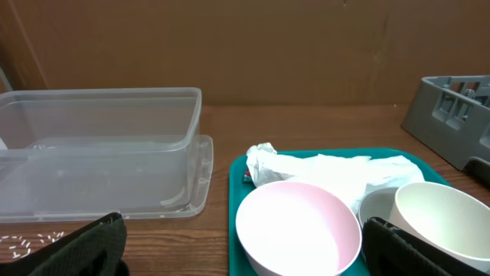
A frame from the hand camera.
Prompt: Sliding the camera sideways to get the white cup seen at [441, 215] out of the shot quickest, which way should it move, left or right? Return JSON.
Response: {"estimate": "left"}

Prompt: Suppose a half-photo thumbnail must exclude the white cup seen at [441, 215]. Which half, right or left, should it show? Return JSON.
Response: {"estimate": "left"}

